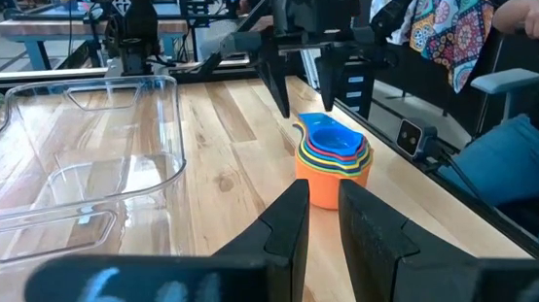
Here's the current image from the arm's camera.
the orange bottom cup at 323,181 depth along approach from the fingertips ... 19.1 centimetres.
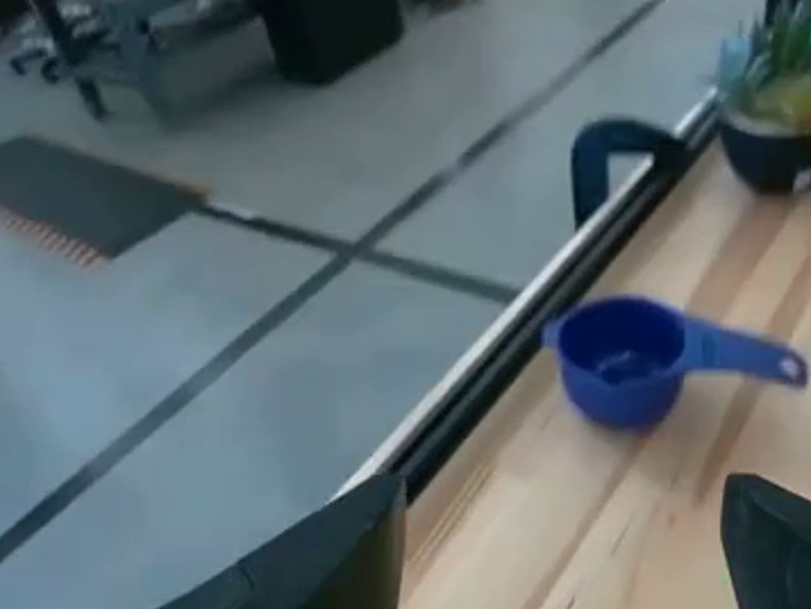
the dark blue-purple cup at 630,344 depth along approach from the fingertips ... 33.7 centimetres.
